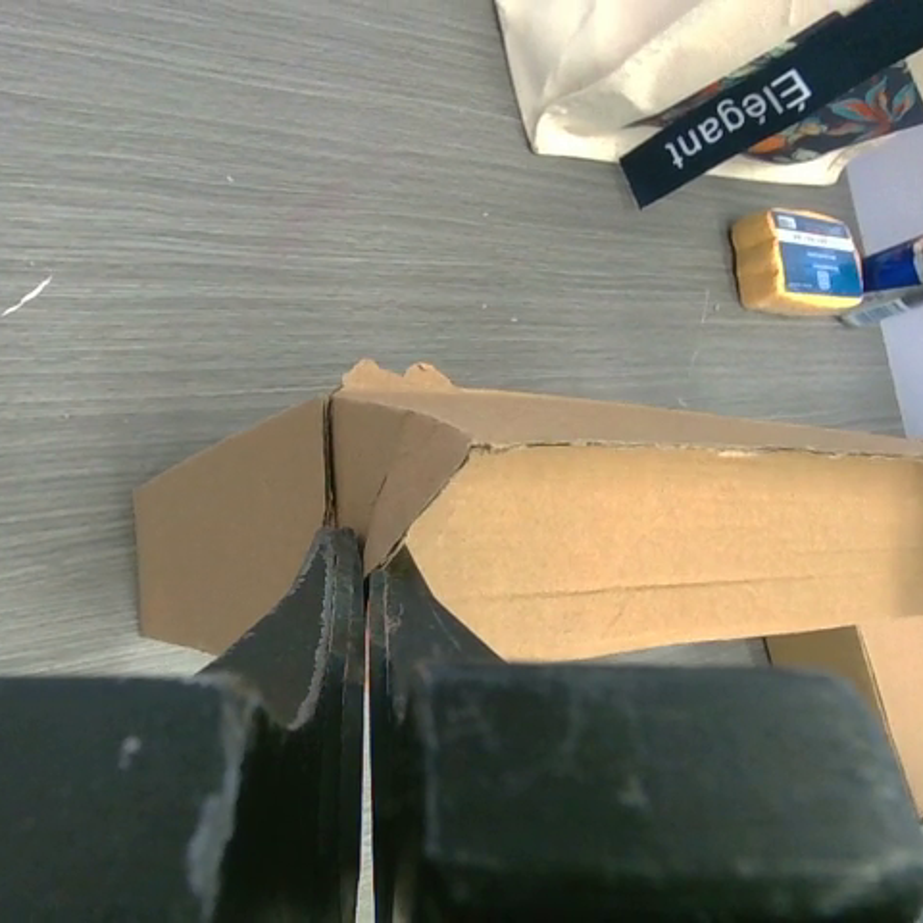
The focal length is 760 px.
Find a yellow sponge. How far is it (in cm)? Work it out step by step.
Position in the image: (798, 260)
Opposite edges: (796, 212), (796, 314)
Size in pixels = 314 − 212 = 102 px
True size ≈ 7.2 cm
Depth = focal length × true size / size in pixels = 760 × 7.2 / 102 = 53.6 cm
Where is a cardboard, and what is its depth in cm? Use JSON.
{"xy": [920, 672], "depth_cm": 47.0}
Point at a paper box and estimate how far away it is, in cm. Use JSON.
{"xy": [577, 527], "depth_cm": 20.2}
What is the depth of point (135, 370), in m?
0.32
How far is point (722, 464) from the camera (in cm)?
23.1
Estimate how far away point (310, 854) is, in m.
0.06
